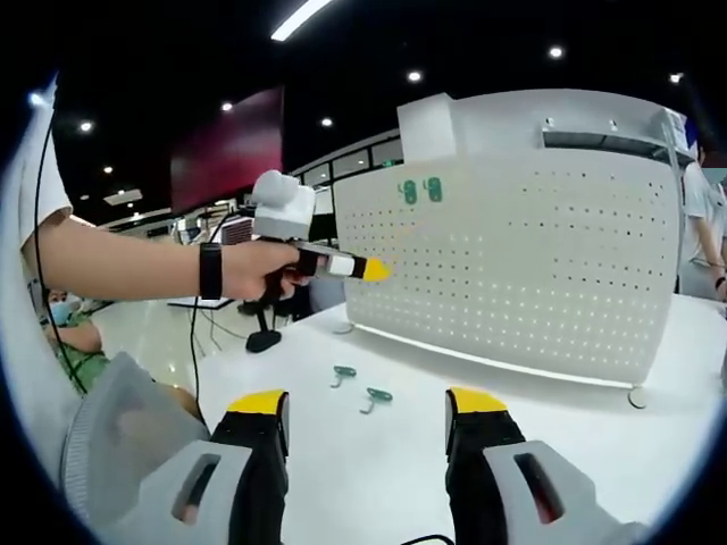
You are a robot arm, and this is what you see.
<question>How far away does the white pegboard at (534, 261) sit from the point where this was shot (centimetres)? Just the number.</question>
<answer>30.1</answer>
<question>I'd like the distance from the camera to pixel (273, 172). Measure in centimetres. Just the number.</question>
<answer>22.6</answer>
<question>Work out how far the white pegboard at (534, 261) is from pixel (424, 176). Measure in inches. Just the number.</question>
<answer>9.3</answer>
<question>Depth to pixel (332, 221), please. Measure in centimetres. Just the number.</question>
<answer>305.7</answer>
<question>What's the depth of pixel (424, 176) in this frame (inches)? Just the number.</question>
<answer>15.4</answer>
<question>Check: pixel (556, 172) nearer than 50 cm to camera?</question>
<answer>yep</answer>
